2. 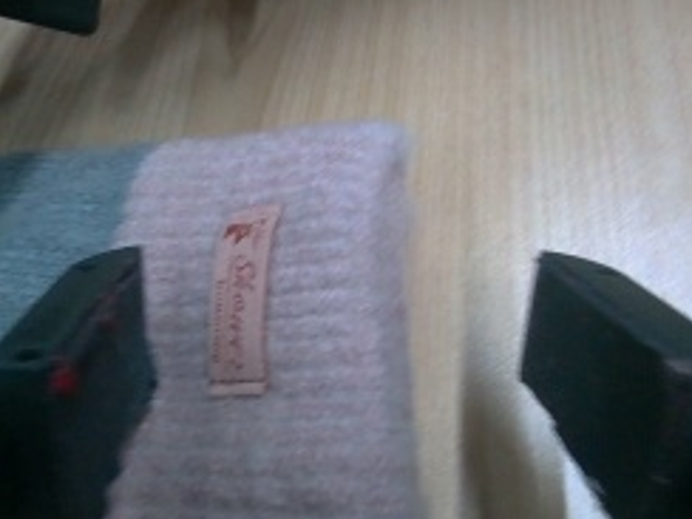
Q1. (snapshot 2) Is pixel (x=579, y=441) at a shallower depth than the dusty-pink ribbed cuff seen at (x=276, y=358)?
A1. yes

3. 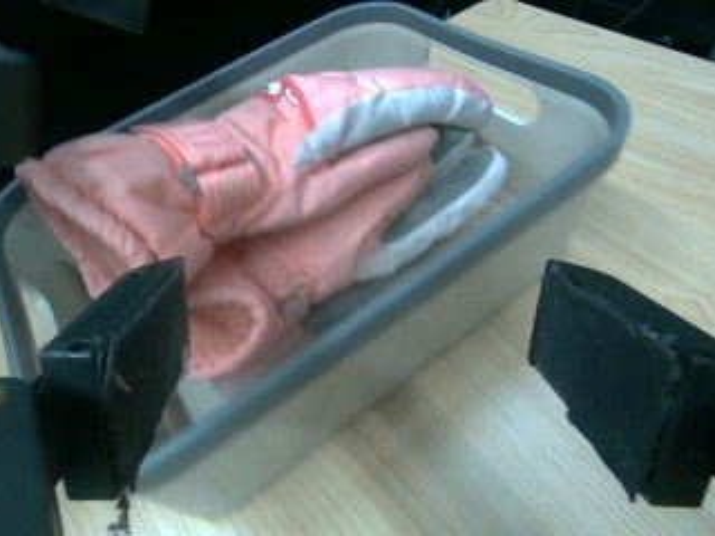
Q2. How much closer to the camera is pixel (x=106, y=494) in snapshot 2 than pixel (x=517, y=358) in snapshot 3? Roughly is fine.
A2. 17 cm

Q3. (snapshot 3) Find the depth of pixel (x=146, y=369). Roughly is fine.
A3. roughly 7 cm

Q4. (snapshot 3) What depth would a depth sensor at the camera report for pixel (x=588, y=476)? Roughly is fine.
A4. roughly 21 cm

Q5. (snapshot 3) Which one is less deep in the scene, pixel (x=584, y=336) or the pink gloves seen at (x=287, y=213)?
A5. pixel (x=584, y=336)

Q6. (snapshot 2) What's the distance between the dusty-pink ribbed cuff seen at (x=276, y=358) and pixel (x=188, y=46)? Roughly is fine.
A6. roughly 11 cm

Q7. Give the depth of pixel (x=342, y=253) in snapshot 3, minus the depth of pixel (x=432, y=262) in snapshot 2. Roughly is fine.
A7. 6 cm

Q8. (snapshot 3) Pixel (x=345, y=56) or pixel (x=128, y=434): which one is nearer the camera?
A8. pixel (x=128, y=434)

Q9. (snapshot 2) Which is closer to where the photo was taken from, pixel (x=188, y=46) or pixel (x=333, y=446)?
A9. pixel (x=333, y=446)

